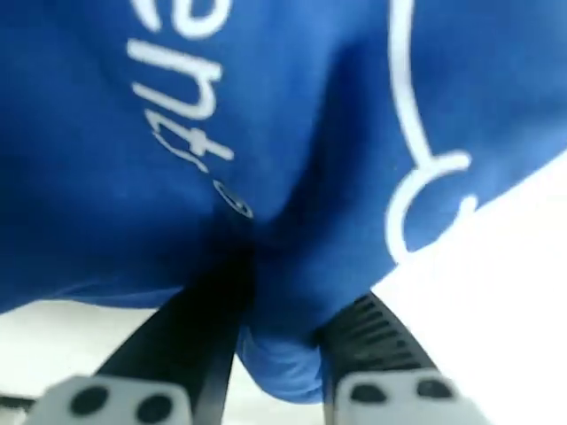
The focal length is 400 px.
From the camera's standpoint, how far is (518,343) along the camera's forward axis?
0.159m

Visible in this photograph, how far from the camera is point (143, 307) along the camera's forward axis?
0.416ft

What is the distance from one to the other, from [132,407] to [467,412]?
59 mm

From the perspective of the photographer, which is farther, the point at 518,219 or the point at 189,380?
the point at 518,219

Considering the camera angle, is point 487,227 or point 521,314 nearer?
point 487,227

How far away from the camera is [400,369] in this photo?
0.084 meters

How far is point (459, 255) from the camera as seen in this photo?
11.6cm

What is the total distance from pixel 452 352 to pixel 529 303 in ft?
0.127

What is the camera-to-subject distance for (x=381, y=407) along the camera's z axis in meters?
0.071

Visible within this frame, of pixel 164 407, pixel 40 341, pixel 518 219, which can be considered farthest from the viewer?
pixel 40 341

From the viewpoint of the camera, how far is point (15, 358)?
0.462ft

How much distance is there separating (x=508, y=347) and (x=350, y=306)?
0.094 meters

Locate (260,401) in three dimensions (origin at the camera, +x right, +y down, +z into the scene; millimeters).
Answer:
(-15, 86, 183)

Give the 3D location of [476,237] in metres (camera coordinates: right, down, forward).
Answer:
(0.051, 0.007, 0.110)

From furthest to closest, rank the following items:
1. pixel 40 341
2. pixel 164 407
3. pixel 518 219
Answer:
pixel 40 341, pixel 518 219, pixel 164 407

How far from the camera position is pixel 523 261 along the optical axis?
0.119m

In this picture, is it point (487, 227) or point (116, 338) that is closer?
point (487, 227)

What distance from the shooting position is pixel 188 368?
0.277 feet

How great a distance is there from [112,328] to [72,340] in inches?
0.63

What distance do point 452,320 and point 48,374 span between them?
0.152 metres

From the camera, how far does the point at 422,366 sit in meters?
0.085

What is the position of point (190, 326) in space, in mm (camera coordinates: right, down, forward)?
(-25, 28, 97)

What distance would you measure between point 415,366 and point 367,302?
0.026 metres
